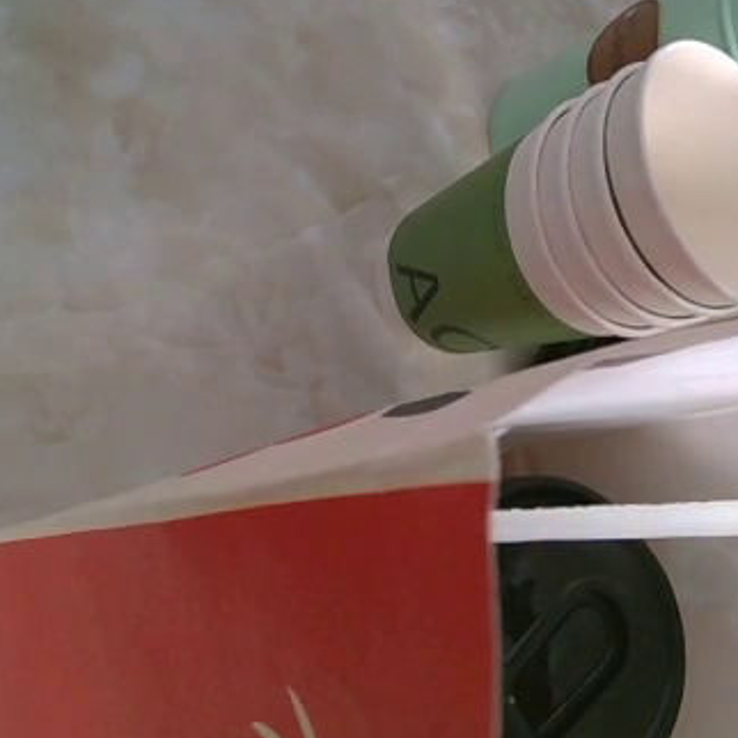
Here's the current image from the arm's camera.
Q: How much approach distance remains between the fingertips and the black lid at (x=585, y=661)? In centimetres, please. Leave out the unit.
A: 9.4
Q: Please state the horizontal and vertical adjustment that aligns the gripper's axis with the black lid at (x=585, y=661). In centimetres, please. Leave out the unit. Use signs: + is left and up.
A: -5.0, -12.5
